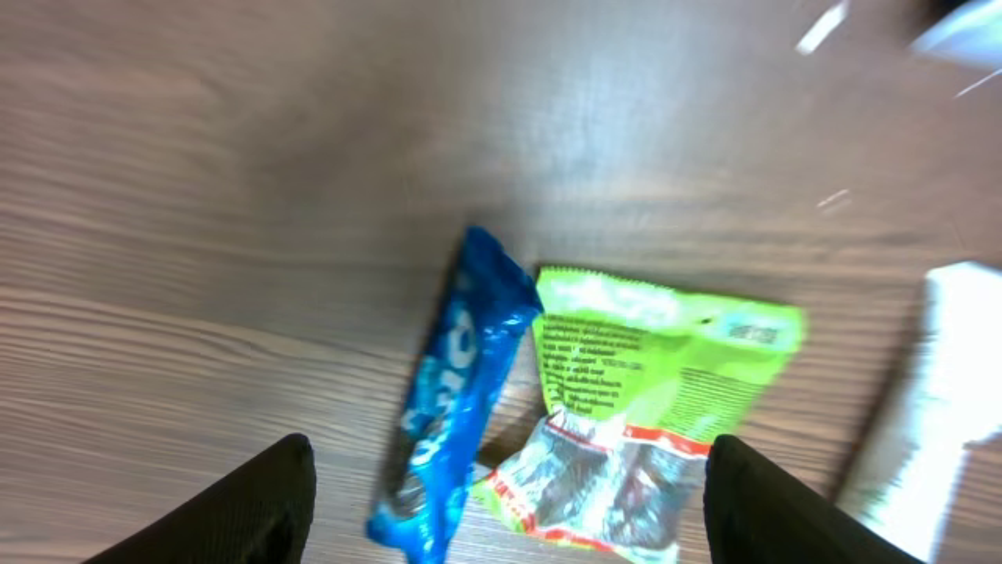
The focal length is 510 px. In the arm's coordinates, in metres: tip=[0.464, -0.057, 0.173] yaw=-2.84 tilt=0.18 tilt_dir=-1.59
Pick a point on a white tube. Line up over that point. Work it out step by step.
White tube: pixel (941, 415)
Spot straight below the gripper: (482, 265)
Error right in the image ~ 0.267 m
Error up in the image ~ -0.096 m
Image right, in the arm's axes = (cos(yaw), sin(yaw)) = (cos(-2.84), sin(-2.84)) = (-0.955, -0.297)
Image up, in the arm's axes = (-sin(yaw), cos(yaw)) = (0.297, -0.955)
Move = error right * image right + error up * image up = 0.267 * (-0.955, -0.297) + (-0.096) * (0.297, -0.955) = (-0.283, 0.012) m
New position = tip + move = (0.464, -0.057) + (-0.283, 0.012) = (0.181, -0.045) m
Length of the move = sqrt((-0.283)**2 + 0.012**2) = 0.283 m
Lined up before the move (within 0.02 m)? 0.283 >= 0.02, so no
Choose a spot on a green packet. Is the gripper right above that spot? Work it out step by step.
Green packet: pixel (663, 357)
Spot straight below the gripper: (482, 265)
Error right in the image ~ 0.089 m
Error up in the image ~ -0.047 m
Image right, in the arm's axes = (cos(yaw), sin(yaw)) = (cos(-2.84), sin(-2.84)) = (-0.955, -0.297)
Image up, in the arm's axes = (-sin(yaw), cos(yaw)) = (0.297, -0.955)
Move = error right * image right + error up * image up = 0.089 * (-0.955, -0.297) + (-0.047) * (0.297, -0.955) = (-0.099, 0.018) m
New position = tip + move = (0.464, -0.057) + (-0.099, 0.018) = (0.365, -0.039) m
Length of the move = sqrt((-0.099)**2 + 0.018**2) = 0.101 m
Lined up (within 0.02 m)? 0.101 >= 0.02, so no
